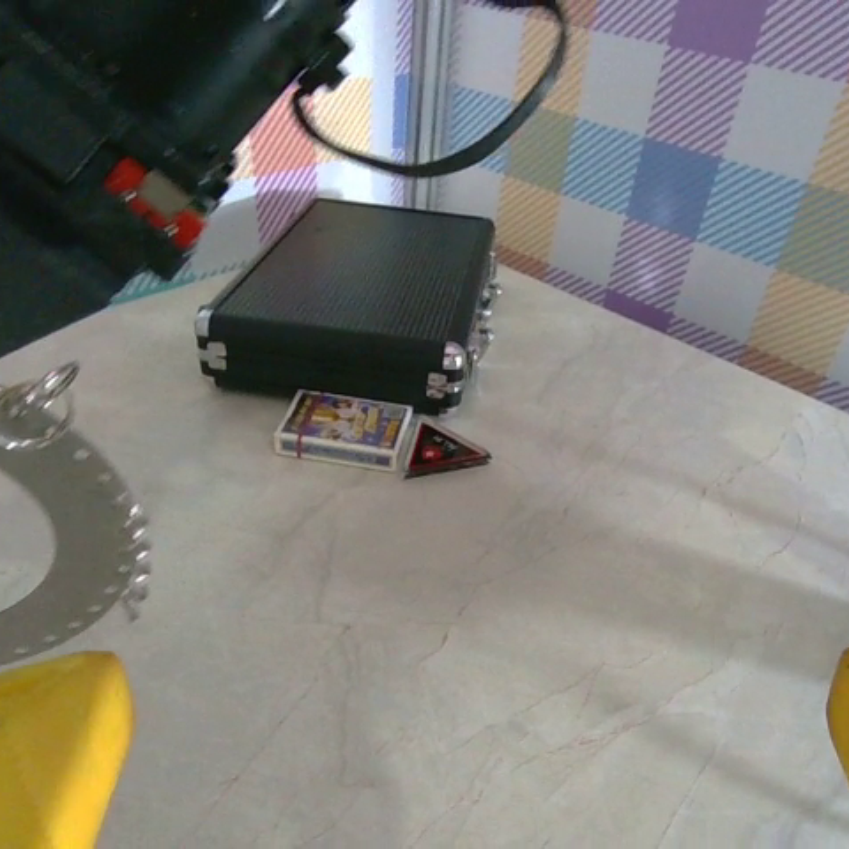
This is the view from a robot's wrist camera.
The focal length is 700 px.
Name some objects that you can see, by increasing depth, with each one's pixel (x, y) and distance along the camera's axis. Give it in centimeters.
deck of playing cards: [326, 427]; 50.1 cm
black triangular object: [435, 450]; 51.0 cm
black briefcase: [365, 301]; 55.8 cm

